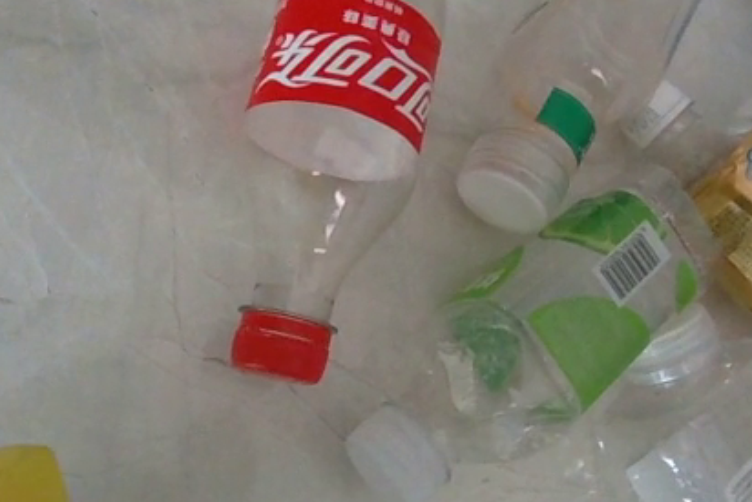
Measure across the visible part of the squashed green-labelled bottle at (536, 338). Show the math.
Physical size ~ 15.9 cm
Endpoints: (377, 491), (685, 196)
Size in the image = sqrt((685 - 377)**2 + (491 - 196)**2) = 426 px
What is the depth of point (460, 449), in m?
0.238
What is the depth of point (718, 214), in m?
0.299
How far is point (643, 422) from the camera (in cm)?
28.4
